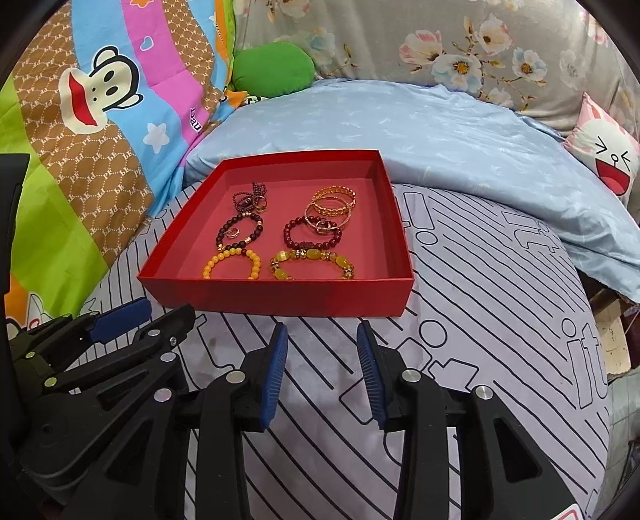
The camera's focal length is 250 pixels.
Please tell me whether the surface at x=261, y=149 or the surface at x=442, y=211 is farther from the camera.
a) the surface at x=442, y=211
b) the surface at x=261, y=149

b

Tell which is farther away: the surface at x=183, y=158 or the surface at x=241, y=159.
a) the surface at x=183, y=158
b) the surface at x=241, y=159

a

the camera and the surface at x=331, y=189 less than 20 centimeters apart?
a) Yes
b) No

b

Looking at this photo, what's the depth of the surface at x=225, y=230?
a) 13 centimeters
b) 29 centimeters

b

